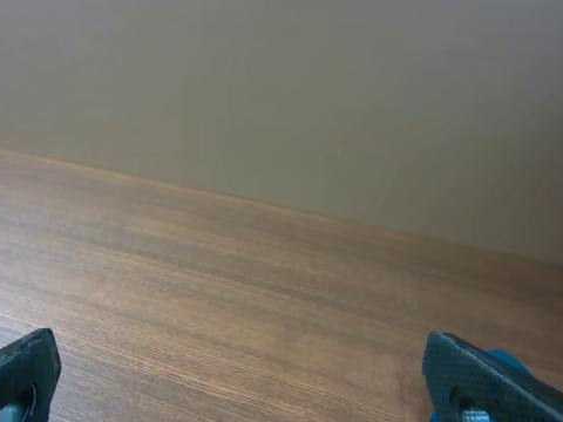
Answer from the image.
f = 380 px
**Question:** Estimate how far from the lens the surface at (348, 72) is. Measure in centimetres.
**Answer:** ~52.9 cm

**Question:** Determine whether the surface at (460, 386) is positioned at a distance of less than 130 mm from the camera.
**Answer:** yes

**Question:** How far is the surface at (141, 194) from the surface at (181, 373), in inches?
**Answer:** ~14.4 in

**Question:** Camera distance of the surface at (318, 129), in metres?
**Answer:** ~0.570 m

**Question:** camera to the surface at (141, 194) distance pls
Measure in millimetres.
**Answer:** ~604 mm

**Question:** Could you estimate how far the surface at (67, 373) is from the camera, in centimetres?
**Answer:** ~28.8 cm

